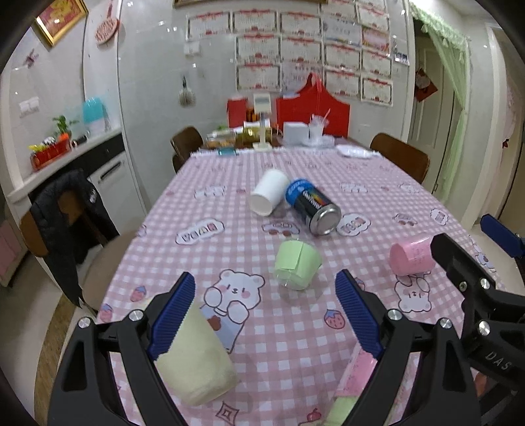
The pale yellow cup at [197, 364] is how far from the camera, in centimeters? Looking through the camera, the pale yellow cup at [197, 364] is about 12.7 centimeters away.
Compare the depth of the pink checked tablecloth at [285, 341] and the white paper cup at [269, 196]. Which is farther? Of the pink checked tablecloth at [285, 341] and the white paper cup at [269, 196], the one sitting further away is the white paper cup.
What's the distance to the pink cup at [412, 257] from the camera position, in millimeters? The distance from the camera to the pink cup at [412, 257] is 235 millimeters.
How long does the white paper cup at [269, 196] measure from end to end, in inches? At its longest, the white paper cup at [269, 196] measures roughly 4.1 inches.
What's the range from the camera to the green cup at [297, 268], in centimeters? The distance between the lens and the green cup at [297, 268] is 23.3 centimeters.
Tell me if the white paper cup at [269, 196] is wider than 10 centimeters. No.
